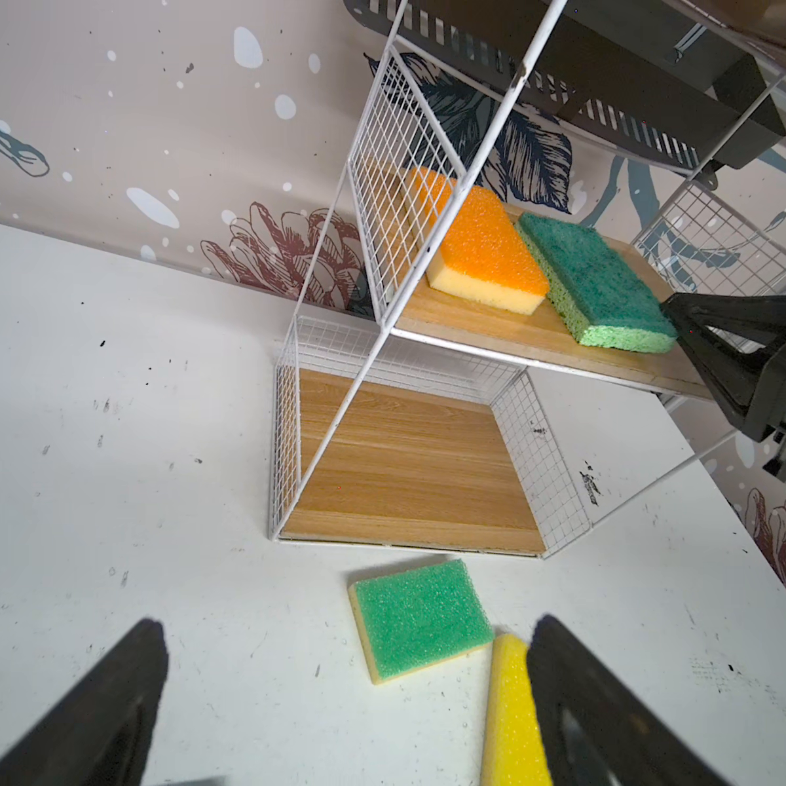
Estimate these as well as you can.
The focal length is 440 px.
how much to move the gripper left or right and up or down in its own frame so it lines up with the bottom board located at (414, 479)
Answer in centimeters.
8.0 right / 20.8 down
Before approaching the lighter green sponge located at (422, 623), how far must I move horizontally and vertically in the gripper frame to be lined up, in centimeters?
6.9 right / 24.6 down
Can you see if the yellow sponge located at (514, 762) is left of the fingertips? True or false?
false
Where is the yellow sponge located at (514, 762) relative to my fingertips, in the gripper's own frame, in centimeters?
12.9 right / 29.6 down / 11.3 forward
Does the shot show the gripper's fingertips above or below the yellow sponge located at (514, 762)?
above
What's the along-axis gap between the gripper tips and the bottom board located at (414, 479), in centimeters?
31.6
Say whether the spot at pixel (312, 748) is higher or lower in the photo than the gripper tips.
lower
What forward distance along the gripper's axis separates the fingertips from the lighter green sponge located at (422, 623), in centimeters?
18.4
